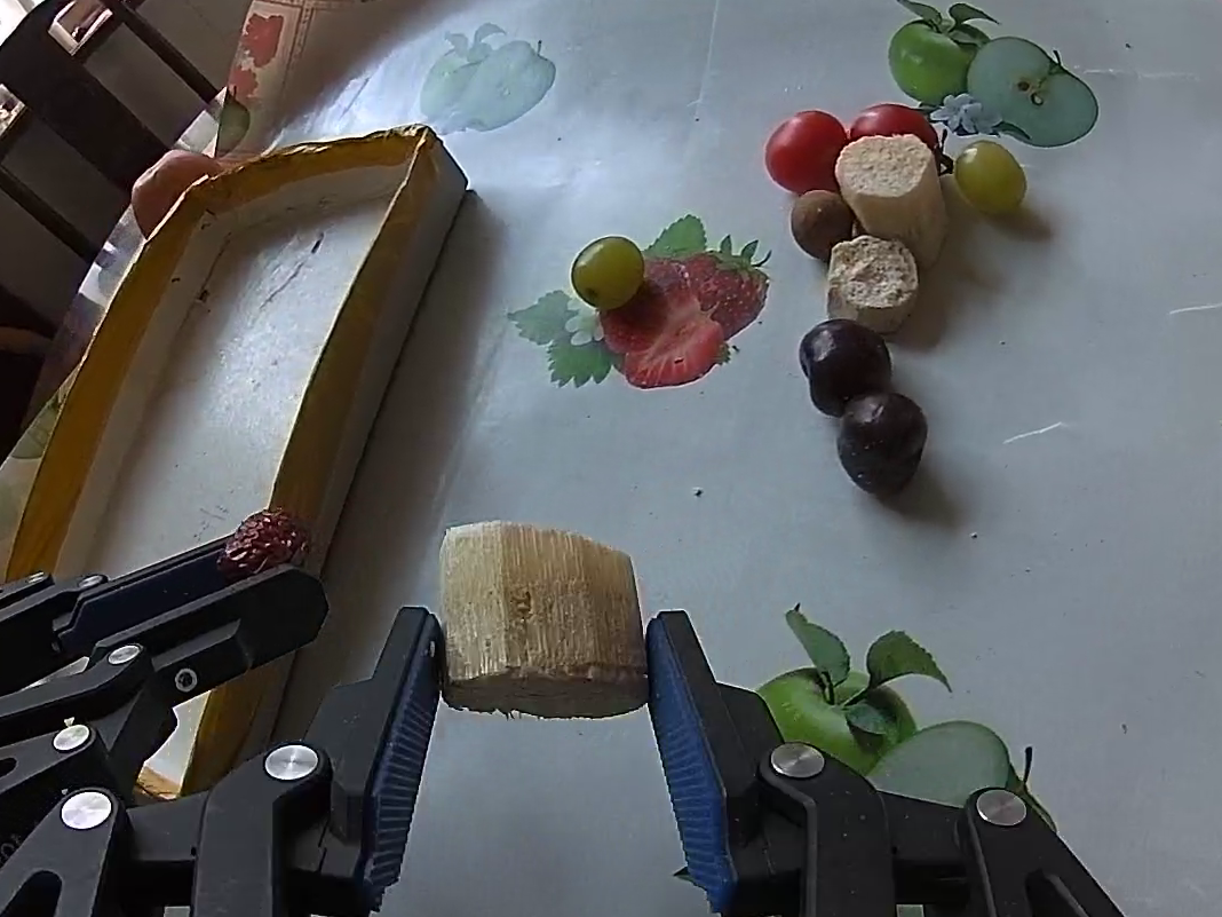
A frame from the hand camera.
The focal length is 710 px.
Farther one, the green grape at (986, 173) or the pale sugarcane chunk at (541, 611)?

green grape

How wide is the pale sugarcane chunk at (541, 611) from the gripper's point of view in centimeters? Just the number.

3.4

